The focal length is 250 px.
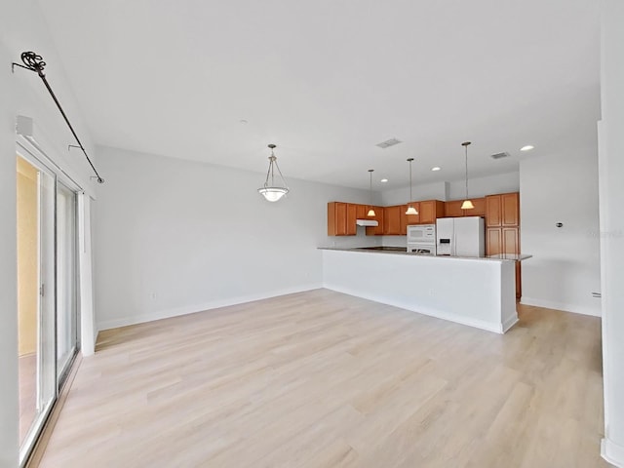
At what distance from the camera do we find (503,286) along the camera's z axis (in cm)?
362

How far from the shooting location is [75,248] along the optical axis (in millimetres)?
3010

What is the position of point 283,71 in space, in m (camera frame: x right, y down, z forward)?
(-0.24, -1.36, 2.12)

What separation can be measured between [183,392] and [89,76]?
9.49 feet

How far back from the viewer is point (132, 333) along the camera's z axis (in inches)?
144

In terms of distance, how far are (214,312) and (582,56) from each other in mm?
5458

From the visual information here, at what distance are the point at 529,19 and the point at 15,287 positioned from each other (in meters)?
3.30

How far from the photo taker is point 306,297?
5.60m

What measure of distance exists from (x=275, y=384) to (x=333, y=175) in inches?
181

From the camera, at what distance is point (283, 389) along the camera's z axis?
7.64ft

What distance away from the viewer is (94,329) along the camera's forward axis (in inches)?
126

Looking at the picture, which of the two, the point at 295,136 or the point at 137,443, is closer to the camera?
the point at 137,443

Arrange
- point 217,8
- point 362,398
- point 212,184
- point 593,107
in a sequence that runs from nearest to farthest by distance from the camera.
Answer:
1. point 217,8
2. point 362,398
3. point 593,107
4. point 212,184

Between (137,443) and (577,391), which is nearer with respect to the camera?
(137,443)

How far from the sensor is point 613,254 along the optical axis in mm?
1534

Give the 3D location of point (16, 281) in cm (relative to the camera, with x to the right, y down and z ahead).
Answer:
(-146, 23, 125)

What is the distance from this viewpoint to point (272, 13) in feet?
5.10

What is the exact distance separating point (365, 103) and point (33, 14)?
8.07 ft

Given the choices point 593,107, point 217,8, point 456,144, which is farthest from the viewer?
point 456,144

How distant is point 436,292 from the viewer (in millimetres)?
4293

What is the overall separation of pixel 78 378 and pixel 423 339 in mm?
3898

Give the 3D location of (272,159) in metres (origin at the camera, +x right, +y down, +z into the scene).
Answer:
(-0.63, -1.20, 4.08)

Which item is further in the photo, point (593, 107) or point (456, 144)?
point (456, 144)
